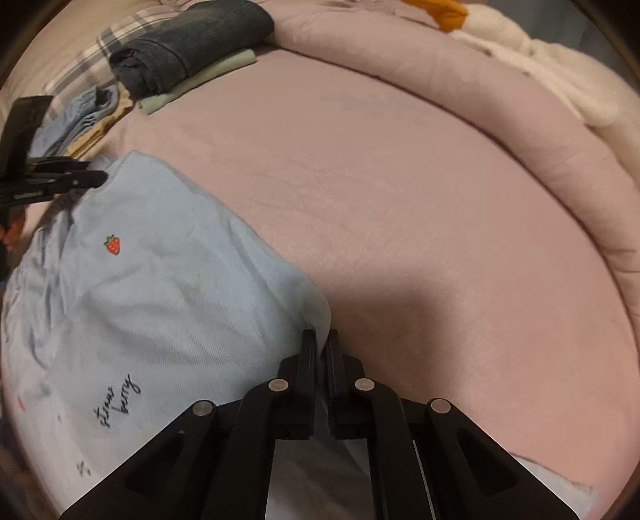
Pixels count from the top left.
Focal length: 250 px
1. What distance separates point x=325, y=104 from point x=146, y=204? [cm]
The distance is about 17.8 centimetres.
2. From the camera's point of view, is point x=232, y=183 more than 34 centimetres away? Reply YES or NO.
NO
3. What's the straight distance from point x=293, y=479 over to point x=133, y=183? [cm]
Approximately 21.6 centimetres.
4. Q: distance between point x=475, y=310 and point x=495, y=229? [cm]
Estimated: 6.6 centimetres.
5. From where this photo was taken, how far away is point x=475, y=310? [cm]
It's 11.7 centimetres away.
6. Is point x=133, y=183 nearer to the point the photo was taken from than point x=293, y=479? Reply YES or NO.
NO
